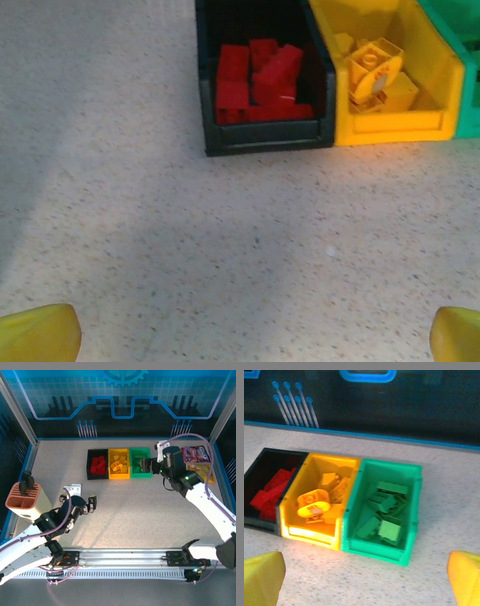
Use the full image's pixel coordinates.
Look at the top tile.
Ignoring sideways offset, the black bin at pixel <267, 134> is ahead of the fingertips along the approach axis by 10 inches.
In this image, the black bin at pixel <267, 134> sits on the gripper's right.
